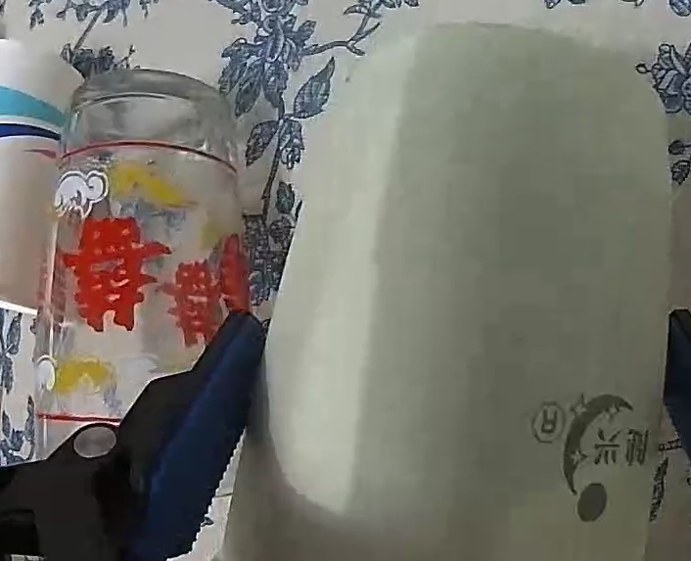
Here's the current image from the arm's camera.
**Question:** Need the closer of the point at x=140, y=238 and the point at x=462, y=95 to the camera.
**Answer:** The point at x=462, y=95

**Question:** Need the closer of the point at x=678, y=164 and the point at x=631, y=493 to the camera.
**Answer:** The point at x=631, y=493

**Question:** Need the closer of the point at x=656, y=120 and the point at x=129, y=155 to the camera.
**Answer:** The point at x=656, y=120

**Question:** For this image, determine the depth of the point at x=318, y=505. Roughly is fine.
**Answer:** 91mm

